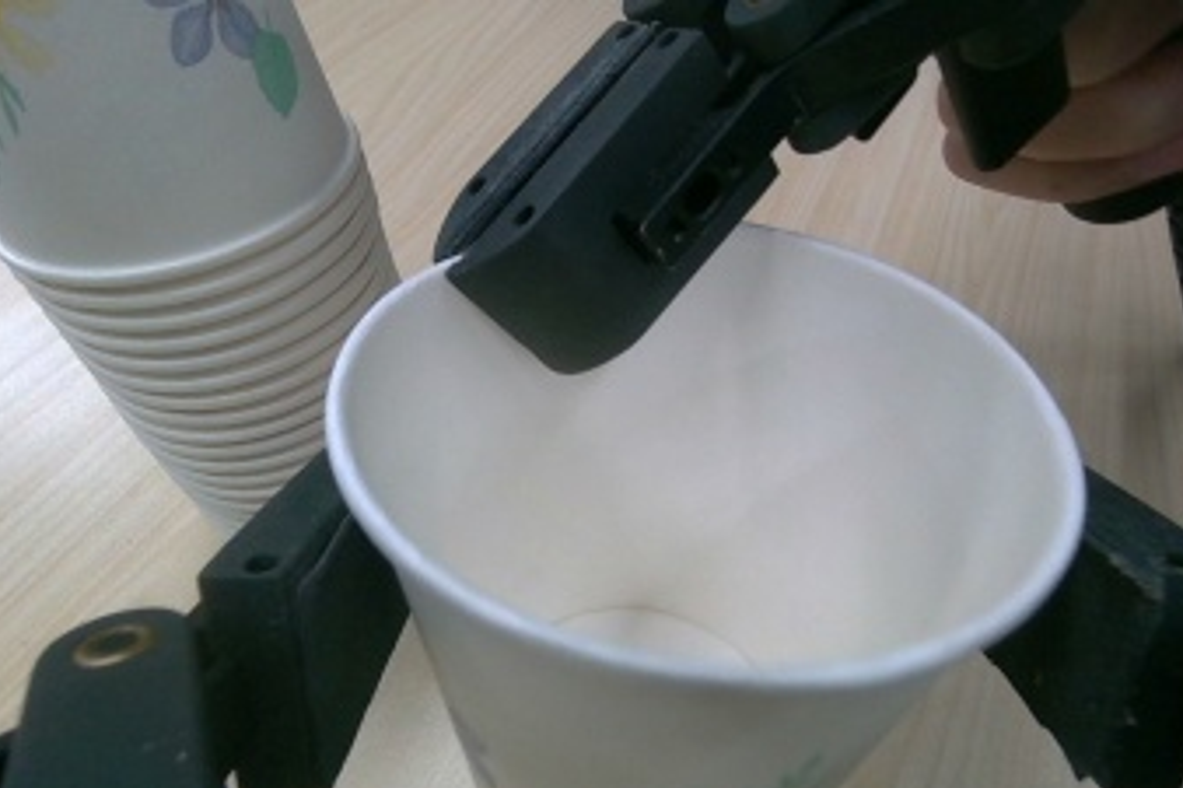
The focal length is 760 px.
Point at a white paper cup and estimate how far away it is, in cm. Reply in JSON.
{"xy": [712, 534], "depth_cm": 11.4}
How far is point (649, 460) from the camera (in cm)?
10.5
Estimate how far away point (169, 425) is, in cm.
16.5
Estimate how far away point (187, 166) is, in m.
0.127
